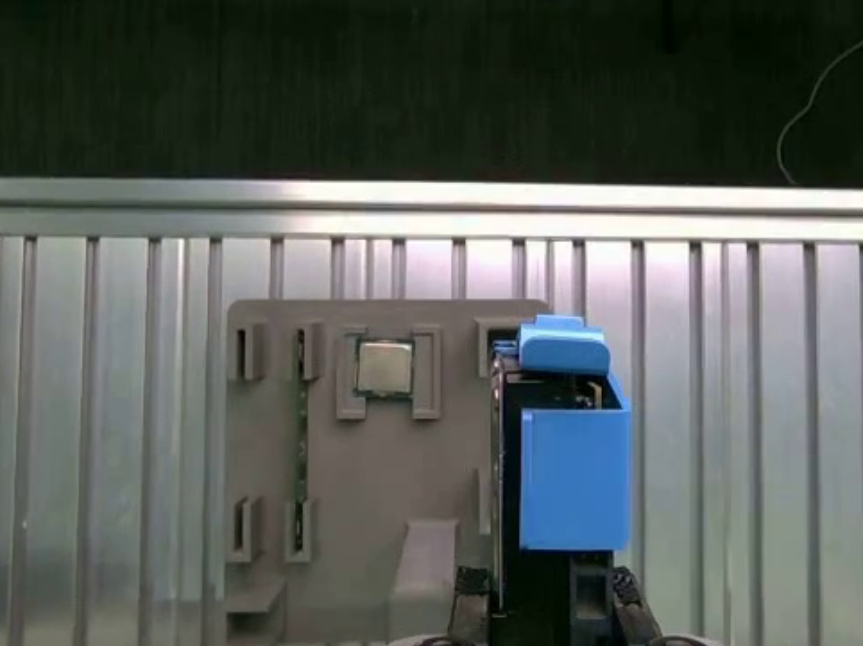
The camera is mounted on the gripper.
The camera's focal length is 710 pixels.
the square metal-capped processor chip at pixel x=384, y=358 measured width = 3.4 cm
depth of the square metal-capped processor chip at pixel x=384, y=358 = 44.0 cm
